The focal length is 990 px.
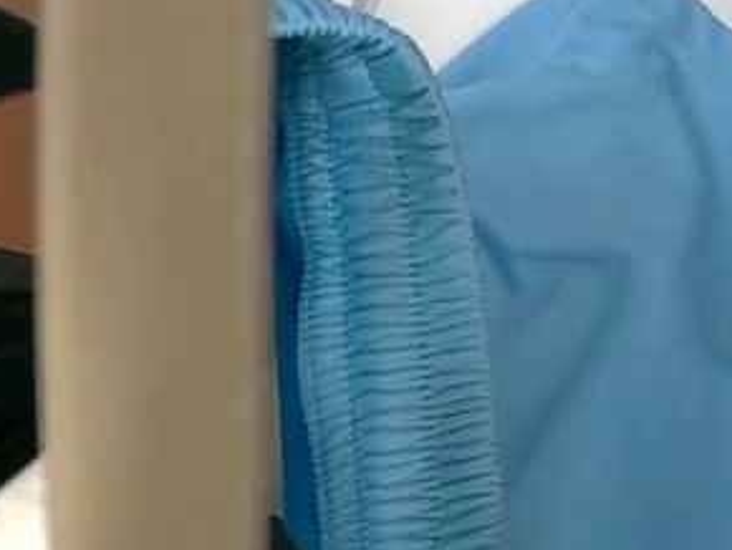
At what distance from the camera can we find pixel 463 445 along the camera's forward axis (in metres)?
0.207

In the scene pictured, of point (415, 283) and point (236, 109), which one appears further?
point (415, 283)

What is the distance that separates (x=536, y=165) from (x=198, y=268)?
416mm

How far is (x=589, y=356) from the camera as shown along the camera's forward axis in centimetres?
43.2

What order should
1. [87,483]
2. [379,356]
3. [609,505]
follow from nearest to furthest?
[87,483] → [379,356] → [609,505]

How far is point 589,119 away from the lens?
0.459 m

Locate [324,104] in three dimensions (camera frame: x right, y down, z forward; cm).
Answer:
(-0.9, -3.4, 21.0)

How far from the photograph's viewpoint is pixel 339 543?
0.198m

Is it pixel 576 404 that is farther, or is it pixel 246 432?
pixel 576 404

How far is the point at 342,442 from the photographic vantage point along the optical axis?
0.666ft

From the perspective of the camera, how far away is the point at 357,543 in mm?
198

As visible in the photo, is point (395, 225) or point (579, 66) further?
point (579, 66)

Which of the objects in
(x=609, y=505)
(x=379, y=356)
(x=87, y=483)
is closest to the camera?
(x=87, y=483)

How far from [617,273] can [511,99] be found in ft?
0.298

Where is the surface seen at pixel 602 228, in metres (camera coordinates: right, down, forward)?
(0.100, -0.018, 0.446)

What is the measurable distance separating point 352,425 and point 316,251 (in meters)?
0.037

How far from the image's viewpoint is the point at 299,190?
0.691 feet

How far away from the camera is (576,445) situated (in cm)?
42.3

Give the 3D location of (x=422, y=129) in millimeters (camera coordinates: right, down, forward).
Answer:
(11, -29, 210)

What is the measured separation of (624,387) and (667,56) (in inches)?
5.75

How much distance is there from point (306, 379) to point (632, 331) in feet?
0.852

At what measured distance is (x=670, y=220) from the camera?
444mm
